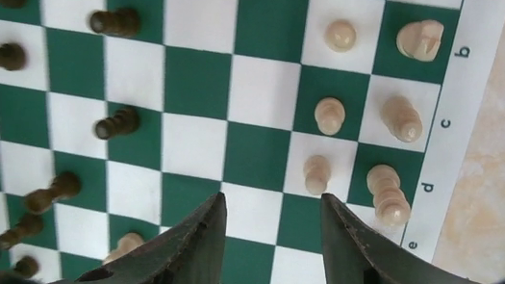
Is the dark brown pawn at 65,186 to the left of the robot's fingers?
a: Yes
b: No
a

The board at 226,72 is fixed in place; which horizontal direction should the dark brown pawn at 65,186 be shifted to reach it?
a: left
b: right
b

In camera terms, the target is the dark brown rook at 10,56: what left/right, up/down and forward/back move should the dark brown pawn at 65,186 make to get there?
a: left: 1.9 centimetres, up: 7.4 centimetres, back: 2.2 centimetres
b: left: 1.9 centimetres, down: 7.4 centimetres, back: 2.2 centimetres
a

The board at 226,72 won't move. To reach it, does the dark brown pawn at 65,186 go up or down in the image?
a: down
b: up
b

